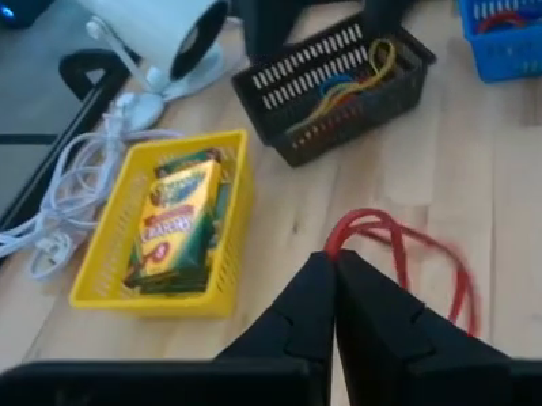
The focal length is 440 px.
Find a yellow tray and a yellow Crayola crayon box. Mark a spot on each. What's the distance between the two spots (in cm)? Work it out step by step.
Yellow tray: at (98, 292), depth ≈ 32.6 cm
Yellow Crayola crayon box: at (177, 217), depth ≈ 34.1 cm
Difference in the image plane ≈ 7.8 cm
Depth difference = 34.1 − 32.6 = 1.5 cm
Distance = √(difference in the image plane² + depth difference²) = √(7.8² + 1.5²) = 7.9 cm
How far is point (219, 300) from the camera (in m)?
0.30
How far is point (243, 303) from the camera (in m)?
0.33
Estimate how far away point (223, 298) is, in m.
0.30
